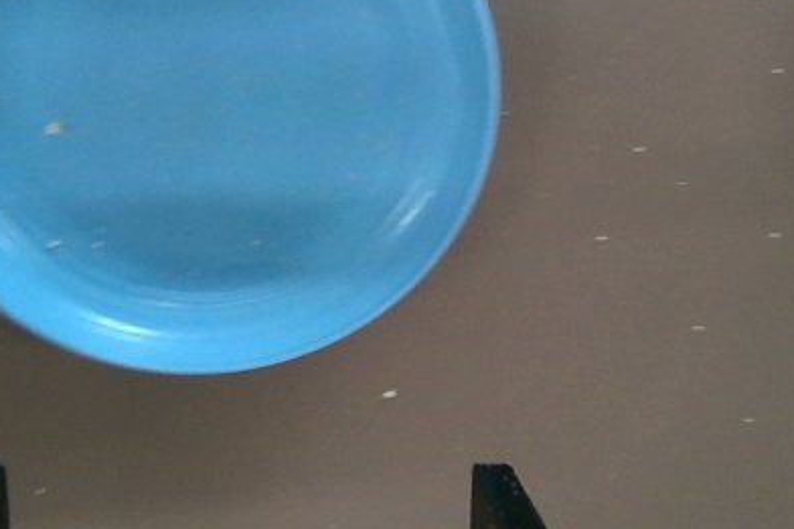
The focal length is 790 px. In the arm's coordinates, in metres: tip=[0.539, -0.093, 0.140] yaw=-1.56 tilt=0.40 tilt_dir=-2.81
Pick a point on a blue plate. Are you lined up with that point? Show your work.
Blue plate: pixel (193, 92)
Spot straight below the gripper: (213, 184)
Gap right in the picture ≈ -0.006 m
Gap up in the picture ≈ 0.036 m
Picture right, in the arm's axes = (cos(yaw), sin(yaw)) = (cos(-1.56), sin(-1.56)) = (0.011, -1.000)
Picture up, in the arm's axes = (-sin(yaw), cos(yaw)) = (1.000, 0.011)
Move = gap right × picture right + gap up × picture up = -0.006 × (0.011, -1.000) + 0.036 × (1.000, 0.011) = (0.036, 0.006) m
Target = tip + move = (0.539, -0.093) + (0.036, 0.006) = (0.575, -0.087) m
Length of the move = √(0.036² + 0.006²) = 0.036 m
Lined up (within 0.02 m)? 0.036 ≥ 0.02, so no
